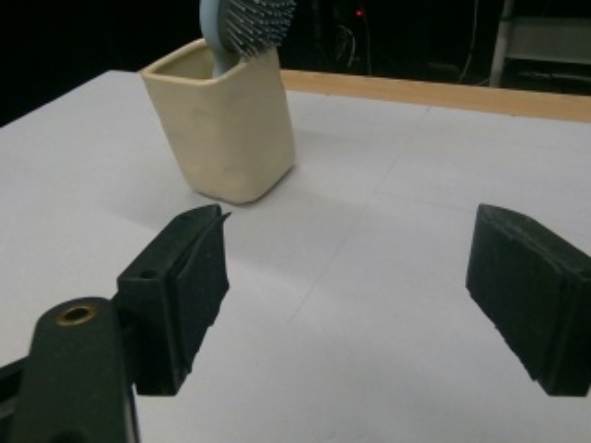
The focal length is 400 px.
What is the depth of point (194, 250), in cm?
8.0
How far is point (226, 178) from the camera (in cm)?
30.4
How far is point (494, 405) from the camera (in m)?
0.190
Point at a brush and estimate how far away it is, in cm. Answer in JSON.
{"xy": [242, 23], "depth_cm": 25.6}
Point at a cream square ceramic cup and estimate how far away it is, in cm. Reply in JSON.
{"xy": [224, 119], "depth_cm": 27.2}
